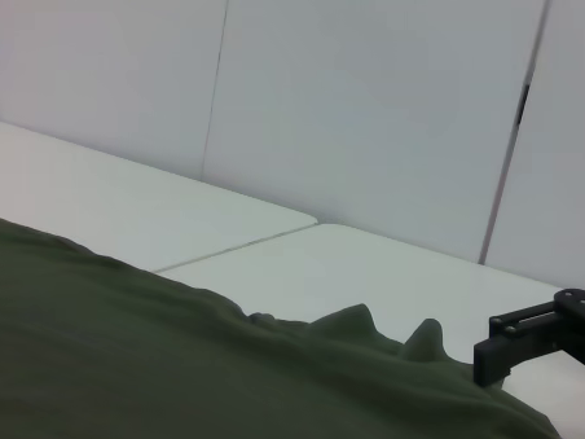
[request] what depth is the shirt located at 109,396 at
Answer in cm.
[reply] About 43.3 centimeters.
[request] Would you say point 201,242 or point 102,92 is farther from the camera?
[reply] Point 102,92.
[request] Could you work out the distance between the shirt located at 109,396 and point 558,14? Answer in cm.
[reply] About 61.3 centimeters.
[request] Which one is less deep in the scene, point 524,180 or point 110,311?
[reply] Point 110,311.
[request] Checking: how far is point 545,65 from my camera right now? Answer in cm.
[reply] About 83.0 centimeters.
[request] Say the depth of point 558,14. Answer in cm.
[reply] About 81.6 centimeters.
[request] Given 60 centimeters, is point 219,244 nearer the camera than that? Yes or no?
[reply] No.
